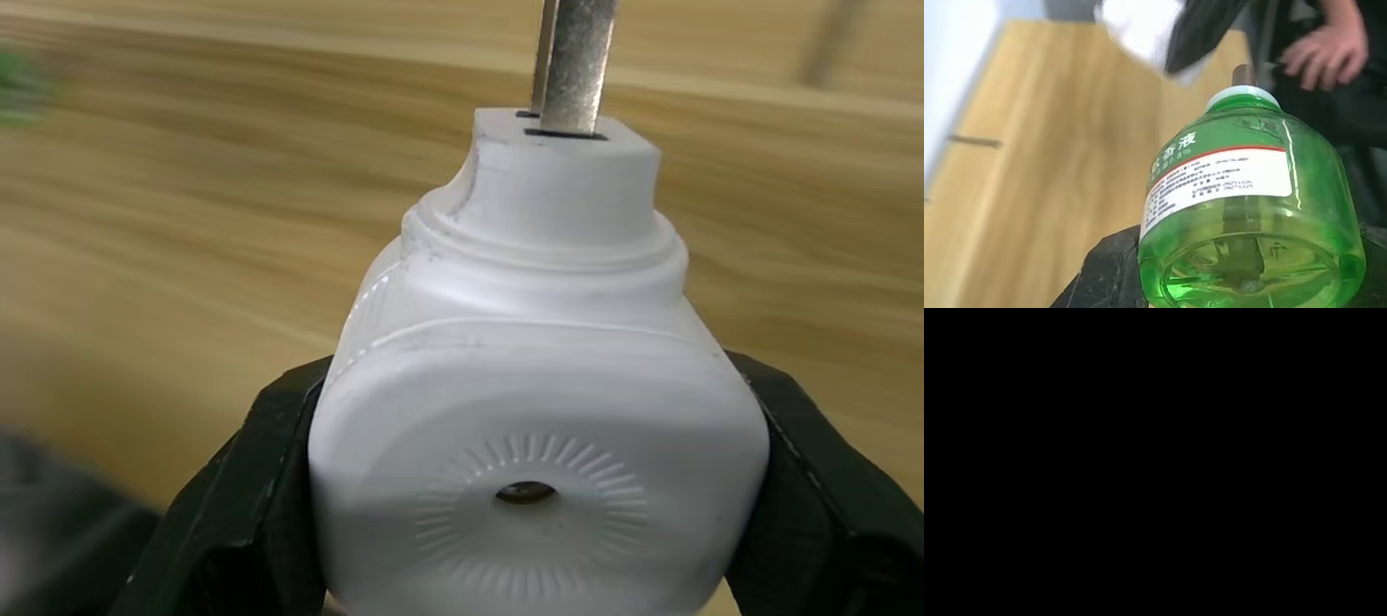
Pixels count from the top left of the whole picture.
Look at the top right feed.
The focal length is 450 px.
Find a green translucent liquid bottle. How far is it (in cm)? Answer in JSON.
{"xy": [1244, 224], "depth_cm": 7.2}
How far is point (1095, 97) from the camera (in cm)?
48.0
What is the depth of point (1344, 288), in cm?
8.2
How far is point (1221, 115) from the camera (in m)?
0.089
